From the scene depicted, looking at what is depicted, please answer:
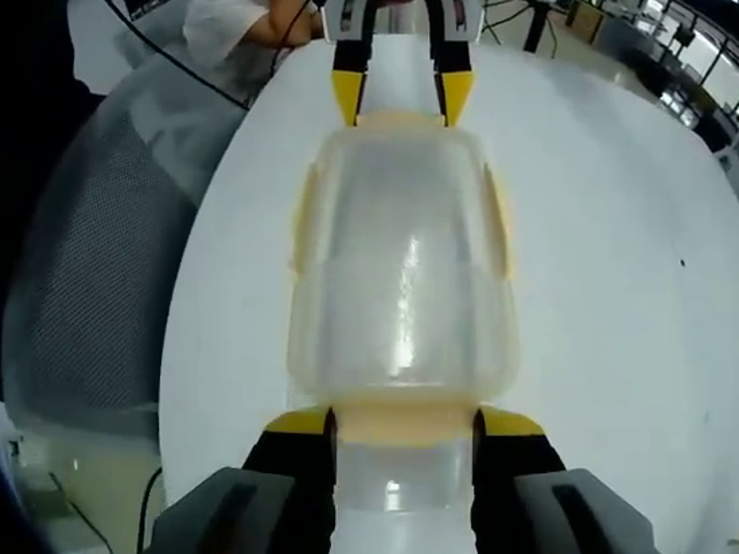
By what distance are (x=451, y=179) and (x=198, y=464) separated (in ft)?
1.052

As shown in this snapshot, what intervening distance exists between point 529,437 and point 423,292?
0.115 metres

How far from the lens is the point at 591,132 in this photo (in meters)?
0.283

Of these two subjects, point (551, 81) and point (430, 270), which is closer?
point (430, 270)

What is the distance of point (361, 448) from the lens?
174mm

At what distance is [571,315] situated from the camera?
19.4 centimetres

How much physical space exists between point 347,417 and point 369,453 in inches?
3.28

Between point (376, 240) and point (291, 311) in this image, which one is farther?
point (291, 311)

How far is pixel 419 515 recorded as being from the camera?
149 millimetres

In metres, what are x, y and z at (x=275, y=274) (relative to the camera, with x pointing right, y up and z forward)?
(-0.079, 0.002, 0.230)

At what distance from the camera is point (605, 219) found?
8.89 inches

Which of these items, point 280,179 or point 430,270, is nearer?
point 430,270

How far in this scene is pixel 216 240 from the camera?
25.1 centimetres

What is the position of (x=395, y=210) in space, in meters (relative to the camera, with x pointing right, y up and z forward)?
(0.018, 0.048, 0.200)

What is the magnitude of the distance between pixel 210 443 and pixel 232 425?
0.100 feet

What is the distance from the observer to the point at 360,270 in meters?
0.188

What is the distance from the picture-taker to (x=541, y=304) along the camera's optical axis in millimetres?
200
